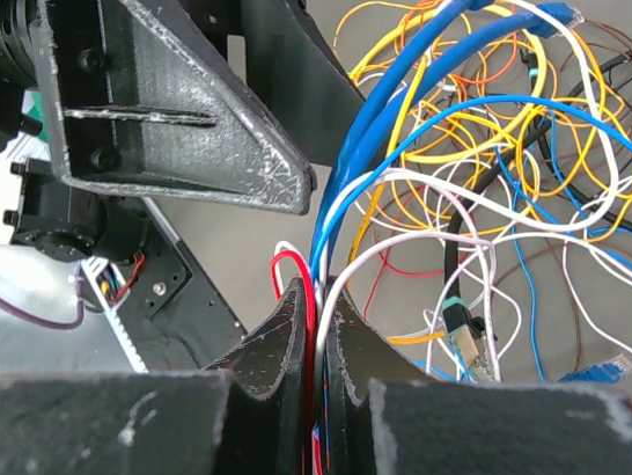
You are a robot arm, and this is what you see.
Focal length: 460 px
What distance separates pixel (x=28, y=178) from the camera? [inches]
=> It's 16.0in away.
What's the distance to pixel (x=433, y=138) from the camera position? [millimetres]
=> Roughly 404mm from the viewpoint.
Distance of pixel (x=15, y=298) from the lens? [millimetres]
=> I'd estimate 626mm.
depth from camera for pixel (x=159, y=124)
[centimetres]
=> It's 13.8cm away.
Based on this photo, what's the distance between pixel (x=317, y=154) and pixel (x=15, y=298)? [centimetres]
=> About 61.0cm apart.
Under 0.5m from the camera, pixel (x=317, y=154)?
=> yes
